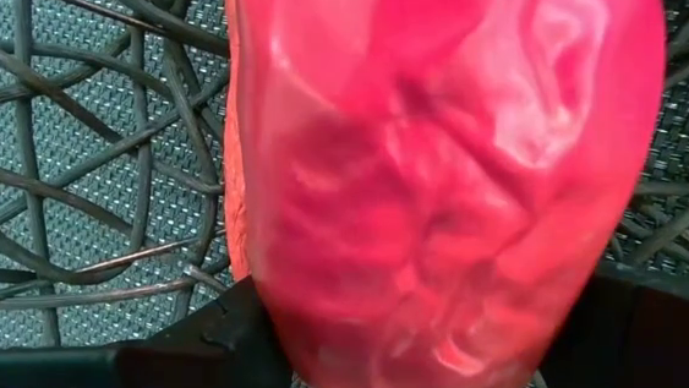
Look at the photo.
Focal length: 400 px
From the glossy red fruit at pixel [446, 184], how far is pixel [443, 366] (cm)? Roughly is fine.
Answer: roughly 3 cm
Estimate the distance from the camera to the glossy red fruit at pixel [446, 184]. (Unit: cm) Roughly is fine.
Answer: roughly 6 cm
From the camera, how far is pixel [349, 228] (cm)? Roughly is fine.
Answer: roughly 6 cm
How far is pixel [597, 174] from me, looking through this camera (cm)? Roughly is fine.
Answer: roughly 6 cm
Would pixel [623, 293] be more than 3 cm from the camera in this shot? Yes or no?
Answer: yes
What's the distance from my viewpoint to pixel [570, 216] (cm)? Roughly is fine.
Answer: roughly 6 cm
